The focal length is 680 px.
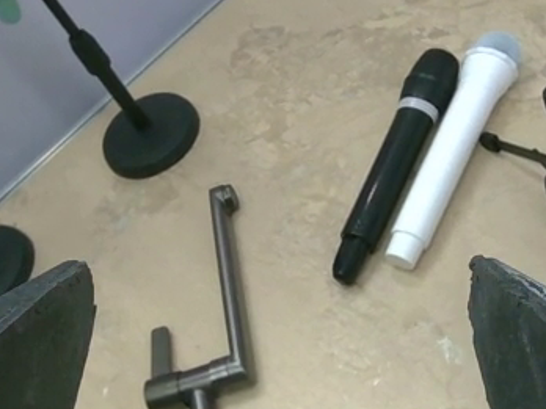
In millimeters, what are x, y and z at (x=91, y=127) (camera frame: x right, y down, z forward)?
(-207, -88, 781)

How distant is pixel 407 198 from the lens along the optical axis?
22.67 inches

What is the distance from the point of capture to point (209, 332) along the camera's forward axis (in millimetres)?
574

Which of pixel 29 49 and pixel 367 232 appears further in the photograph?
pixel 29 49

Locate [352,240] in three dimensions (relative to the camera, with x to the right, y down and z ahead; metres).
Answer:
(0.064, 0.029, 0.547)

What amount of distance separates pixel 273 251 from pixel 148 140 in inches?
8.00

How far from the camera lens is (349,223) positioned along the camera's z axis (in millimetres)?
554

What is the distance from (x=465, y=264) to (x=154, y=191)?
318 millimetres

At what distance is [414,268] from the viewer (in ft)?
1.782

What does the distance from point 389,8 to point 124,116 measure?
31.1 centimetres

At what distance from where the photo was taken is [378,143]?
62.7 cm

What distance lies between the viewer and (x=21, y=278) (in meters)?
0.671

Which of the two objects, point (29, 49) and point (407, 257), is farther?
point (29, 49)

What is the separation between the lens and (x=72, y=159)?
0.761 m

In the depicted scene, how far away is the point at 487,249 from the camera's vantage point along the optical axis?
531 millimetres

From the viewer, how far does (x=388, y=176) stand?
22.30 inches

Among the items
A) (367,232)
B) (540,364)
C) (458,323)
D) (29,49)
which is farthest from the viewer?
(29,49)

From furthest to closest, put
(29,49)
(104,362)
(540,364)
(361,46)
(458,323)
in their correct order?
1. (29,49)
2. (361,46)
3. (104,362)
4. (458,323)
5. (540,364)

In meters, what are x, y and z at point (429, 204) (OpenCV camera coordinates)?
(0.124, 0.000, 0.539)

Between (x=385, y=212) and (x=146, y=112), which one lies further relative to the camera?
(x=146, y=112)

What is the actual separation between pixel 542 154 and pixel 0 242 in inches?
20.60

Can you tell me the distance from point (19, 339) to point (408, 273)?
1.508 feet

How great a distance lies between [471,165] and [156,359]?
0.311 metres
